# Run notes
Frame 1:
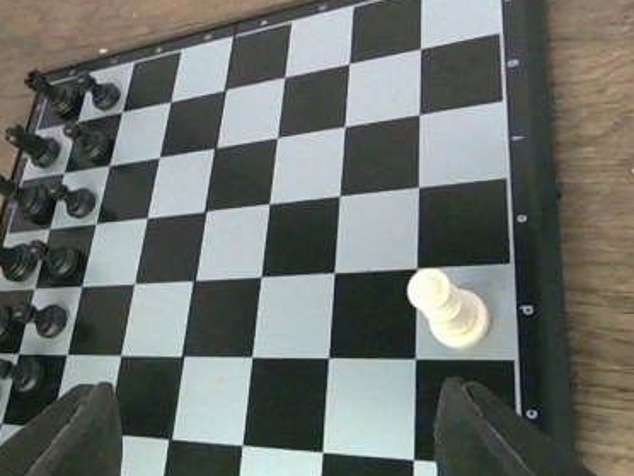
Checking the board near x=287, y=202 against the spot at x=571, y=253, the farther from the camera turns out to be the board near x=287, y=202.
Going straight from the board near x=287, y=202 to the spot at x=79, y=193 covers 4.4 inches.
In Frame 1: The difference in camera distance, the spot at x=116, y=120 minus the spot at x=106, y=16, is -2.6 inches.
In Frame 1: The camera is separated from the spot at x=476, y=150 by 9.7 inches.
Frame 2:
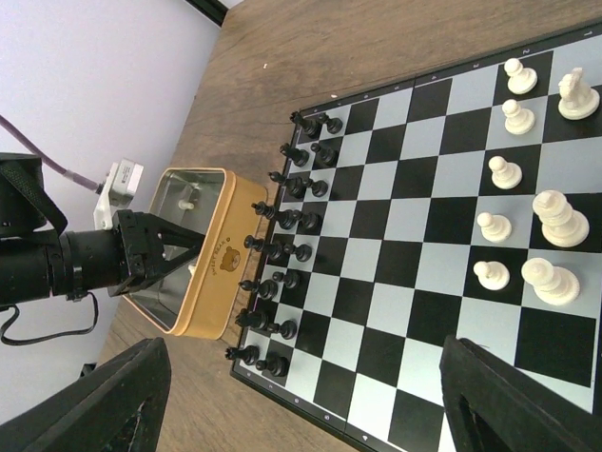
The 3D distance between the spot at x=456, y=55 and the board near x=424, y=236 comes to 6.2 inches.
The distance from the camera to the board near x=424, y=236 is 9.8 inches.
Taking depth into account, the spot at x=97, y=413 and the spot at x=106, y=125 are 27.5 inches apart.
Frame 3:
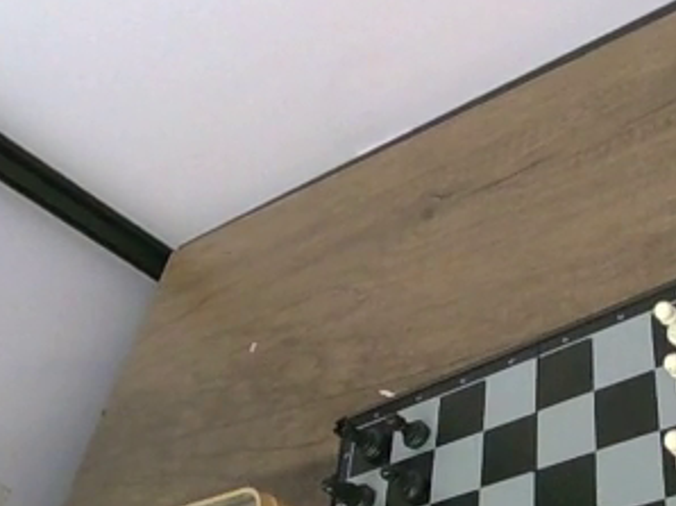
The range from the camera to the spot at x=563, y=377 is 16.2 inches.
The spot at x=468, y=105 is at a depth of 27.2 inches.
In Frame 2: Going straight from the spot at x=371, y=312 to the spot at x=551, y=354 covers 4.3 inches.
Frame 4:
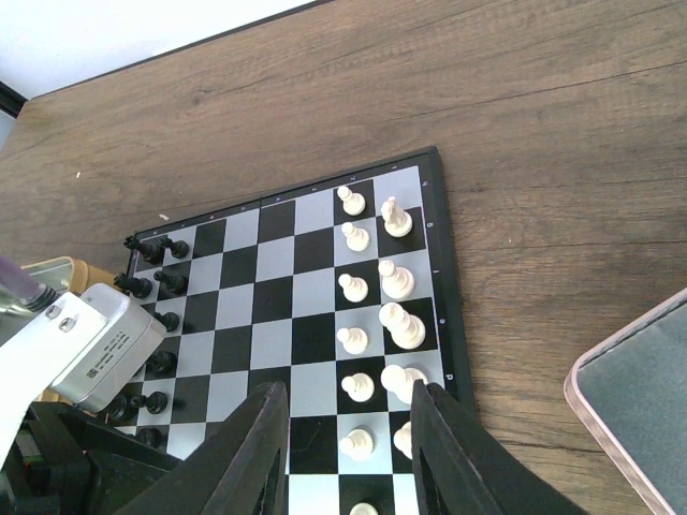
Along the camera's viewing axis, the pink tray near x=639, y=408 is 8.0 inches out.
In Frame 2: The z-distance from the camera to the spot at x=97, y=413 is 2.5 inches.
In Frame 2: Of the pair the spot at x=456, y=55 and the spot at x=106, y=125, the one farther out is the spot at x=106, y=125.
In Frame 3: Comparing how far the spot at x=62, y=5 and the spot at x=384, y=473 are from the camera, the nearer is the spot at x=384, y=473.
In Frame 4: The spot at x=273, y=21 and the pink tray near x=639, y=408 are 18.7 inches apart.
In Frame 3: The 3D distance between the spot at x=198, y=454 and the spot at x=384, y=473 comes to 10.2 inches.
